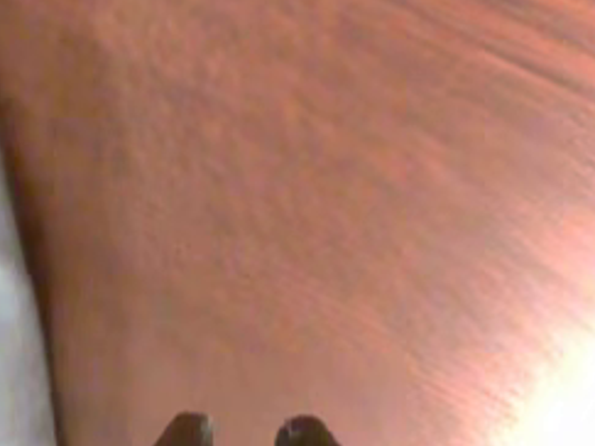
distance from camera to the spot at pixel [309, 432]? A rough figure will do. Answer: About 9 centimetres from the camera.
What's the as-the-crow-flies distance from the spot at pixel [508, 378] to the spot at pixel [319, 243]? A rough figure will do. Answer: They're about 4 centimetres apart.
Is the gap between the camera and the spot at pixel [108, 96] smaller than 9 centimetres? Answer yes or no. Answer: no
